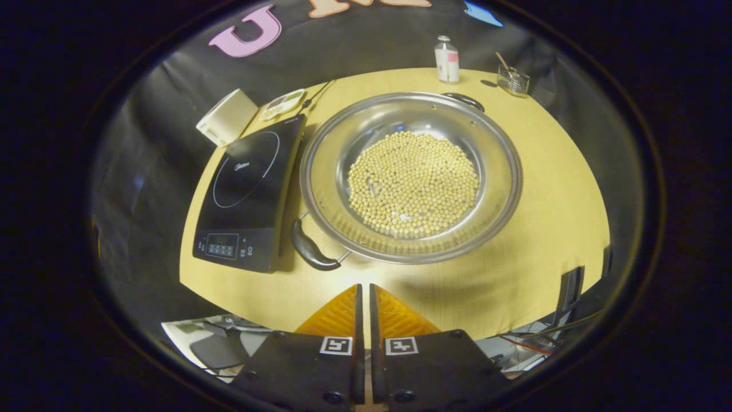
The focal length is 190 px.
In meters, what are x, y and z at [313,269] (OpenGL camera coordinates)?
(-0.080, -0.100, -0.257)

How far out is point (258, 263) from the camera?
227 millimetres

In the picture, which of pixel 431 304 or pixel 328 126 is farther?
pixel 328 126

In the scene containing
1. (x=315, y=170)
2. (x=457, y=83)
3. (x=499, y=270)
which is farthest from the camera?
(x=457, y=83)

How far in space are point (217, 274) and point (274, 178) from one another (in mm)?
307

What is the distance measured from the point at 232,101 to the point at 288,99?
0.706 feet

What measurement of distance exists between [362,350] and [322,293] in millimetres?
197

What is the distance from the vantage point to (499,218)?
163mm

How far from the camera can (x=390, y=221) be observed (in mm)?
253

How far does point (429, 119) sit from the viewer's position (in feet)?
0.86

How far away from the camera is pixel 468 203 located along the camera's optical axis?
227 millimetres

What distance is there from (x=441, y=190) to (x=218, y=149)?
29.95 inches

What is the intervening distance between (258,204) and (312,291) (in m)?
0.18

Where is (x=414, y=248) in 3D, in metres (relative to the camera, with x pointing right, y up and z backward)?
(0.054, -0.047, -0.195)

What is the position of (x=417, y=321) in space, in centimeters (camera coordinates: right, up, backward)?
(2.9, -7.2, -8.6)

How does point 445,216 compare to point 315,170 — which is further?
point 315,170

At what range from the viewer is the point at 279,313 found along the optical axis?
239 mm

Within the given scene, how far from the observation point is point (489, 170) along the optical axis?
0.680ft

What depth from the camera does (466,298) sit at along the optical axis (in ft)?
0.62

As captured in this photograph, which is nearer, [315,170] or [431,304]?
[431,304]

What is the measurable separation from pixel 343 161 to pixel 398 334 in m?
0.29

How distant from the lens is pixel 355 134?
11.46 inches

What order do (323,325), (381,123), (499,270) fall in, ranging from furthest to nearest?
(381,123)
(499,270)
(323,325)
